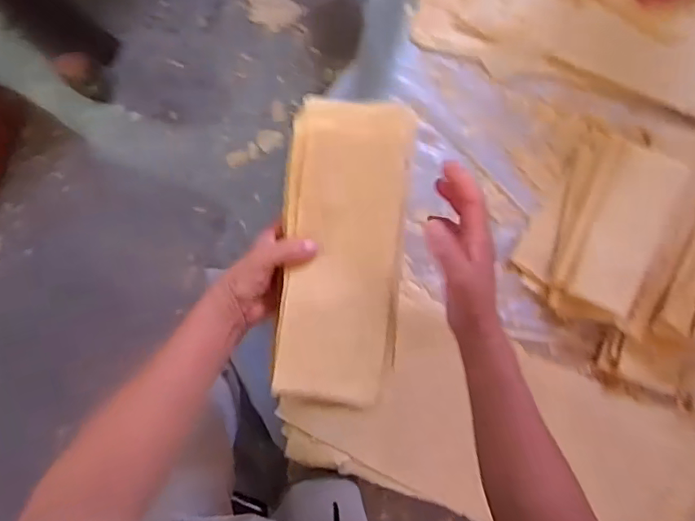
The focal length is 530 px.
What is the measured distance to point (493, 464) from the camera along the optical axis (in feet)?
1.64

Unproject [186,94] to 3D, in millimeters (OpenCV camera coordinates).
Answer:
(-379, -392, 1240)

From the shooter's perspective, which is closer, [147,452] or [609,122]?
[147,452]

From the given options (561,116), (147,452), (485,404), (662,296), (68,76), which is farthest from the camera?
(68,76)

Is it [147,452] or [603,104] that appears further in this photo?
[603,104]

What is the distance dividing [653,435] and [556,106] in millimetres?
565

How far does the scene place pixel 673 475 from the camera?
0.89 meters

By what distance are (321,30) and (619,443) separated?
109.5 cm

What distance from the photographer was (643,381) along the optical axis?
2.811 feet

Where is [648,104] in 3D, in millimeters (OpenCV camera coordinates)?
(490, -255, 871)

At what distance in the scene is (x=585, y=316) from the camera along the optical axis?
2.763 feet

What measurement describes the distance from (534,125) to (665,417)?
1.724 ft

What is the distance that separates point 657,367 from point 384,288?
58.2 centimetres

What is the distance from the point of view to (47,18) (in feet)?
3.68

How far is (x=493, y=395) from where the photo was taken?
0.49m

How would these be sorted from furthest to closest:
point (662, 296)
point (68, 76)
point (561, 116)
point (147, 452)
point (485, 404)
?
1. point (68, 76)
2. point (561, 116)
3. point (662, 296)
4. point (485, 404)
5. point (147, 452)

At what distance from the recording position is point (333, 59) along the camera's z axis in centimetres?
130.6

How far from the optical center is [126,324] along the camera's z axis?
4.413ft

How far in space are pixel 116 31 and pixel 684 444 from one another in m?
1.40

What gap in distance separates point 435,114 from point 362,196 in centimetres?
43.6

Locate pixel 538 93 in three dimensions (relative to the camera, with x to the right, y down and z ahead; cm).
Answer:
(31.9, -28.0, 89.0)

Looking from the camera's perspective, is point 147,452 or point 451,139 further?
point 451,139

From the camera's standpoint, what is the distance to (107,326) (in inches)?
52.57
